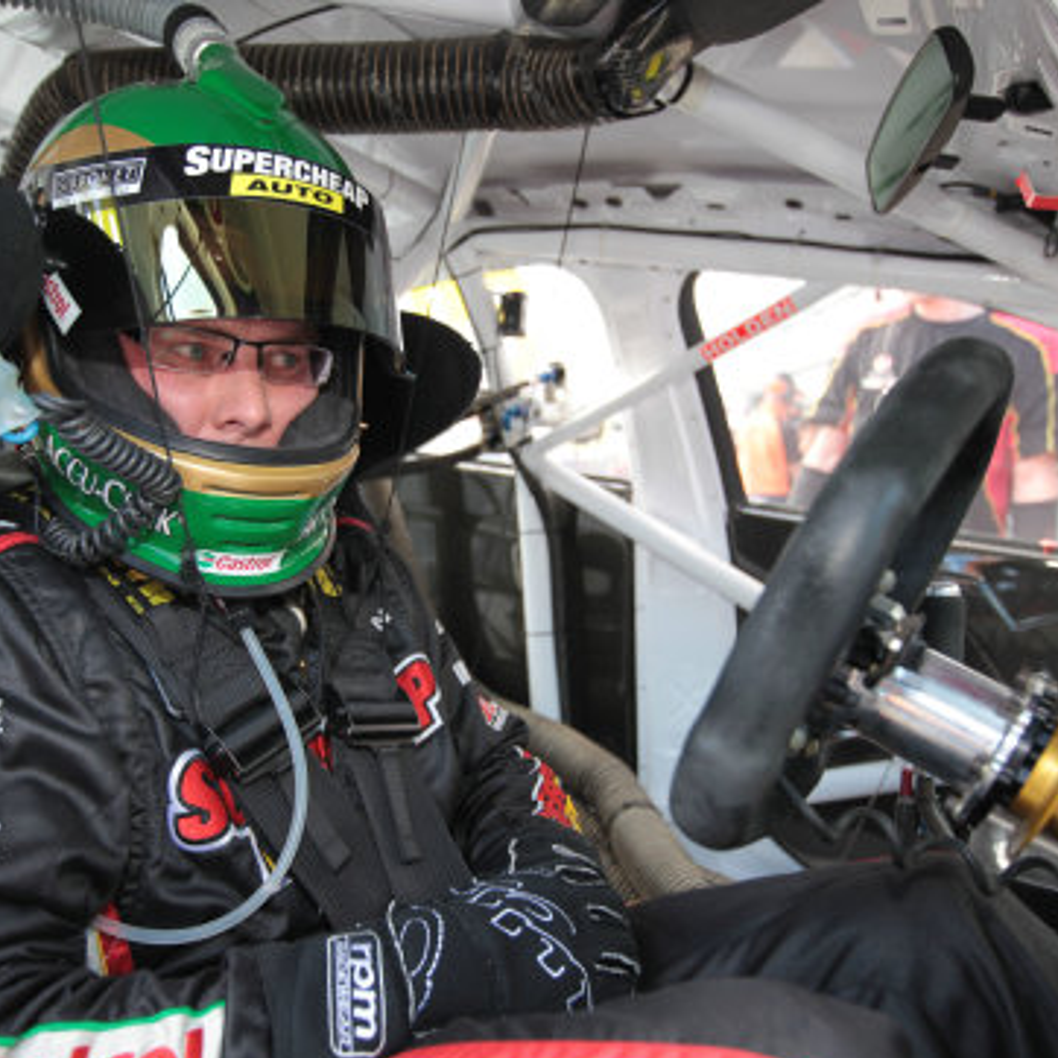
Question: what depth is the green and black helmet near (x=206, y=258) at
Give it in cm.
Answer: 67.5 cm

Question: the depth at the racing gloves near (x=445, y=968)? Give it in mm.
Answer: 593 mm

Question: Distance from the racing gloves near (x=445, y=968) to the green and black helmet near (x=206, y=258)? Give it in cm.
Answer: 40.6 cm

